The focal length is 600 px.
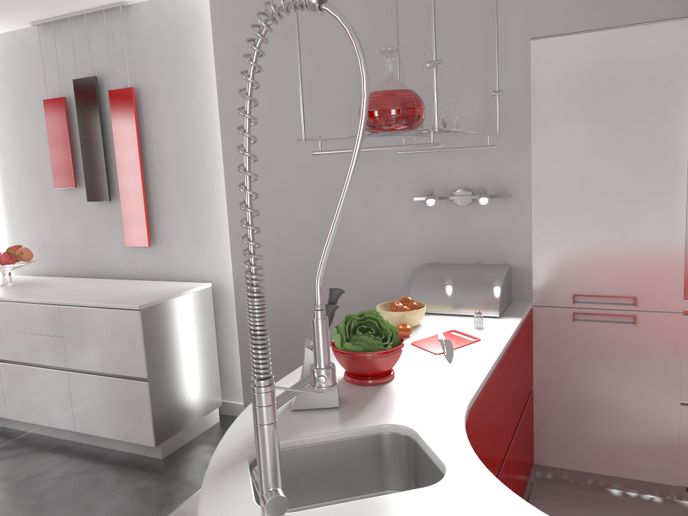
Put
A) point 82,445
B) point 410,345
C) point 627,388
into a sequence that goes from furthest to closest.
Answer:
1. point 82,445
2. point 627,388
3. point 410,345

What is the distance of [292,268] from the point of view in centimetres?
323

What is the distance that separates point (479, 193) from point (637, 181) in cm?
64

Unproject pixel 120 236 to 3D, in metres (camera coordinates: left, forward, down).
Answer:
(1.50, 4.01, -0.14)

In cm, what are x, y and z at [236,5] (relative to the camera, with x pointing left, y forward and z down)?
(56, 312, -132)

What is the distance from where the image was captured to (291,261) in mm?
3227

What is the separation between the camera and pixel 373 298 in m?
3.06

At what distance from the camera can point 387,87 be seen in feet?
6.00

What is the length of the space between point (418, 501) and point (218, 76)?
8.75 ft

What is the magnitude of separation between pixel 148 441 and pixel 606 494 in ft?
7.60

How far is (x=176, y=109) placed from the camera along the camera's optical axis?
12.0 ft

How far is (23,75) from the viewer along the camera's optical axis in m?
4.16

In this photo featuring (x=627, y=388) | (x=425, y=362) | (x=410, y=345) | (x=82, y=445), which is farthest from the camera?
(x=82, y=445)

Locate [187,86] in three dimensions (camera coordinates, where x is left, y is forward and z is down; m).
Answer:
(0.94, 3.59, -1.03)

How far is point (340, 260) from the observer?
3098 millimetres

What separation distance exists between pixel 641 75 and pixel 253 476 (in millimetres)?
2196

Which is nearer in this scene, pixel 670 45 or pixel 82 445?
pixel 670 45

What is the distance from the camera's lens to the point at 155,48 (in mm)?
3640

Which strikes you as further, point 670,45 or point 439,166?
point 439,166

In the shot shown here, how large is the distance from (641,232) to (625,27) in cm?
83

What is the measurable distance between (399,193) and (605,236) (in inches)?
37.2

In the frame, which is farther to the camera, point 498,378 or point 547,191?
point 547,191

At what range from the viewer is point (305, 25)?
297 centimetres
